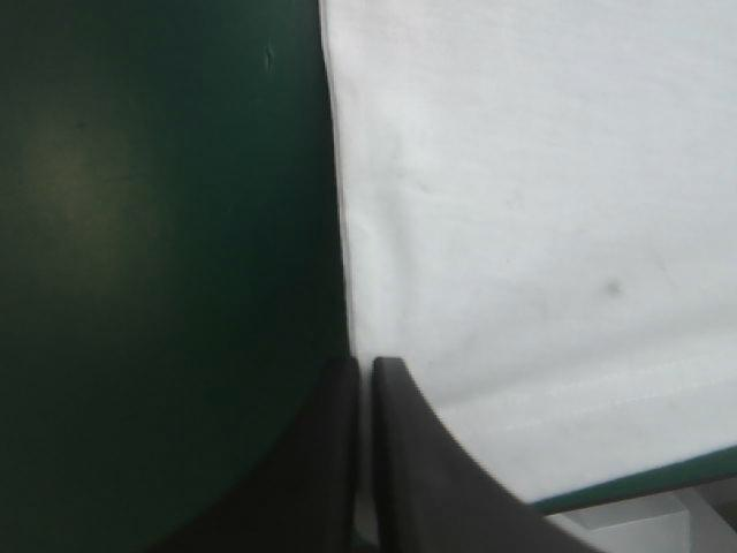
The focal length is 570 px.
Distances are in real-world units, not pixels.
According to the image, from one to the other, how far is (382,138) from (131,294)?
0.095 meters

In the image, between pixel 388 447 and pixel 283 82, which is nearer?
pixel 388 447

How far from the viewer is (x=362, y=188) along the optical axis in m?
0.174

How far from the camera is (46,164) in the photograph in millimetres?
173

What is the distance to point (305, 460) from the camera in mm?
79

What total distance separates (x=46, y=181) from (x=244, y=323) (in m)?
0.074

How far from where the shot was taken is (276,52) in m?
0.169

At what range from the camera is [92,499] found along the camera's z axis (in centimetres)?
20.2

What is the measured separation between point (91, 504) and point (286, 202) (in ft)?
0.421

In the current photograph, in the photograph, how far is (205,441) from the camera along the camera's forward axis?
0.199 meters

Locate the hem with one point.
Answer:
(599,459)

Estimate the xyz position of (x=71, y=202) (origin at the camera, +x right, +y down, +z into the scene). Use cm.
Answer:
(-9.0, -1.4, 17.7)

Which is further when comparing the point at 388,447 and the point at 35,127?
the point at 35,127

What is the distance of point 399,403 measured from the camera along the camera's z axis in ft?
0.309

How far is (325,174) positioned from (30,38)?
9.2 centimetres

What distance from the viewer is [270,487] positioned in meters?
0.072

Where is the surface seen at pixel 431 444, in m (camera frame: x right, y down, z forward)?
(0.010, 0.028, 0.083)

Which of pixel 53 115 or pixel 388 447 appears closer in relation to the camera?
pixel 388 447

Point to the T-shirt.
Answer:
(518,229)
